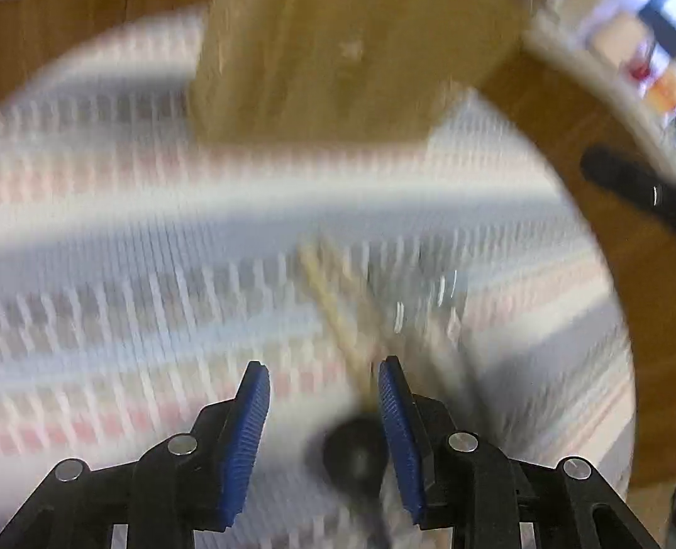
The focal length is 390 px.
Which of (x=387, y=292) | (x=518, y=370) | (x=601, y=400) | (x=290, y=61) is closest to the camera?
(x=290, y=61)

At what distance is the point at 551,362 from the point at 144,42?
1.285ft

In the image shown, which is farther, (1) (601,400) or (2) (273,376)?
(1) (601,400)

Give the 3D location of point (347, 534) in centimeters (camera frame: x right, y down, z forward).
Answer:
(0.5, 12.1, 15.0)

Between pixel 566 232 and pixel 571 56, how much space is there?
48.4cm

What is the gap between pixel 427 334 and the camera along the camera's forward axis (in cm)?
21.8

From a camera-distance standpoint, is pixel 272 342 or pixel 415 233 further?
pixel 415 233

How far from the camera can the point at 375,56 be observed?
179 mm

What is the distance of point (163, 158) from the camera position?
0.633ft

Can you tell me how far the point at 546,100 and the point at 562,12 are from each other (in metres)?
0.737

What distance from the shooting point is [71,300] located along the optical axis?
143 mm

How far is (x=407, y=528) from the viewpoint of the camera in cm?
16.2

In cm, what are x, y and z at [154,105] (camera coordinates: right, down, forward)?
(-11.3, -10.5, 20.5)

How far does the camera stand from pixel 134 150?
18.7cm

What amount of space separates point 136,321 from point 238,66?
0.126m

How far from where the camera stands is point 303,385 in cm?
17.5

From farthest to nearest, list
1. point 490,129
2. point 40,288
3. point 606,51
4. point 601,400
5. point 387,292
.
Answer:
point 606,51 → point 490,129 → point 601,400 → point 387,292 → point 40,288

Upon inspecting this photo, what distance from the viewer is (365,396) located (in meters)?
0.185

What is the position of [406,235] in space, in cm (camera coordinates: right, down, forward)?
(4.4, -2.5, 24.4)

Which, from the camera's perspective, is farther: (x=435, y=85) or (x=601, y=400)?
(x=601, y=400)

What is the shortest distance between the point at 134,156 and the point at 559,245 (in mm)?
363

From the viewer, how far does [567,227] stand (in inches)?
14.15
